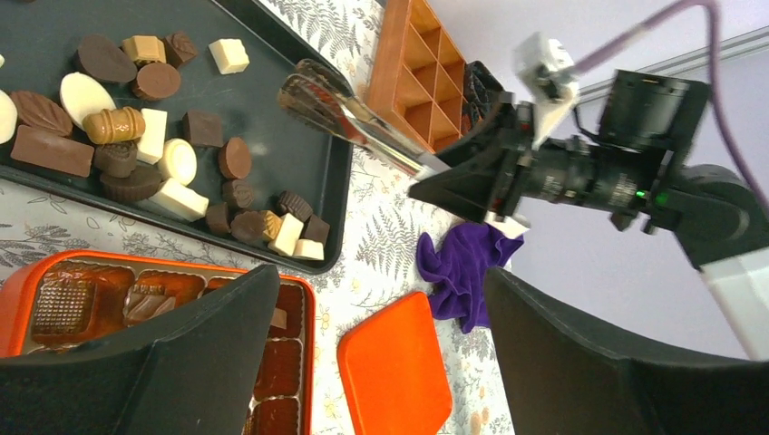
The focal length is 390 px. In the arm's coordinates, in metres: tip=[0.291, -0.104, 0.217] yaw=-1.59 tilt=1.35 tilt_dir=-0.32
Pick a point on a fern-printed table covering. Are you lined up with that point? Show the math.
Fern-printed table covering: pixel (49, 224)
Going straight down, the gripper lands at: (147, 306)
Error right in the picture ≈ -0.064 m
Error up in the picture ≈ 0.044 m
Picture right, in the arm's axes = (cos(yaw), sin(yaw)) = (cos(-1.59), sin(-1.59)) = (-0.019, -1.000)
Picture up, in the arm's axes = (-sin(yaw), cos(yaw)) = (1.000, -0.019)
Move = error right · picture right + error up · picture up = -0.064 · (-0.019, -1.000) + 0.044 · (1.000, -0.019) = (0.045, 0.063) m
Goal = tip + move = (0.291, -0.104) + (0.045, 0.063) = (0.336, -0.041) m
Distance to move = √(0.045² + 0.063²) = 0.077 m
Lined up (within 0.02 m)? 0.077 ≥ 0.02, so no
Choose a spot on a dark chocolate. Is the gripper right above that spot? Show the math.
Dark chocolate: pixel (46, 149)
Going straight down, the gripper lands at: (147, 306)
Error right in the picture ≈ -0.079 m
Error up in the picture ≈ 0.083 m
Picture right, in the arm's axes = (cos(yaw), sin(yaw)) = (cos(-1.59), sin(-1.59)) = (-0.019, -1.000)
Picture up, in the arm's axes = (-sin(yaw), cos(yaw)) = (1.000, -0.019)
Move = error right · picture right + error up · picture up = -0.079 · (-0.019, -1.000) + 0.083 · (1.000, -0.019) = (0.085, 0.077) m
Goal = tip + move = (0.291, -0.104) + (0.085, 0.077) = (0.376, -0.027) m
Distance to move = √(0.085² + 0.077²) = 0.115 m
Lined up (within 0.02 m)? 0.115 ≥ 0.02, so no
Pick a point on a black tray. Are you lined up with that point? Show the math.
Black tray: pixel (303, 160)
Going straight down, the gripper lands at: (147, 306)
Error right in the picture ≈ 0.125 m
Error up in the picture ≈ 0.164 m
Picture right, in the arm's axes = (cos(yaw), sin(yaw)) = (cos(-1.59), sin(-1.59)) = (-0.019, -1.000)
Picture up, in the arm's axes = (-sin(yaw), cos(yaw)) = (1.000, -0.019)
Move = error right · picture right + error up · picture up = 0.125 · (-0.019, -1.000) + 0.164 · (1.000, -0.019) = (0.162, -0.128) m
Goal = tip + move = (0.291, -0.104) + (0.162, -0.128) = (0.453, -0.232) m
Distance to move = √(0.162² + (-0.128)²) = 0.206 m
Lined up (within 0.02 m)? 0.206 ≥ 0.02, so no
